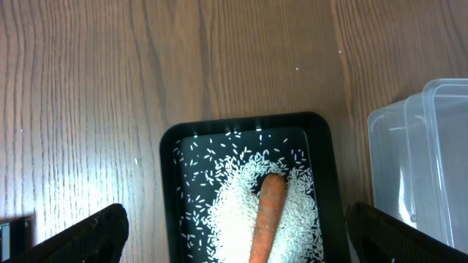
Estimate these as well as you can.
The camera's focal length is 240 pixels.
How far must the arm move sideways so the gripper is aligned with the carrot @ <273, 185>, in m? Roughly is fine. 0.04 m right
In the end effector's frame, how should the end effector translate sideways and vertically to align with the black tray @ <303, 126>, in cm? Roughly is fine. 8 cm right, 5 cm down
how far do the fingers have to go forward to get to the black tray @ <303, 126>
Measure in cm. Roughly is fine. 20 cm
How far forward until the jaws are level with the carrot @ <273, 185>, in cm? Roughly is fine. 14 cm
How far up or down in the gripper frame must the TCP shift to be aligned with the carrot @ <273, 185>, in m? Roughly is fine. 0.10 m down
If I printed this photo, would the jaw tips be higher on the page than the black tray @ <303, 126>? no
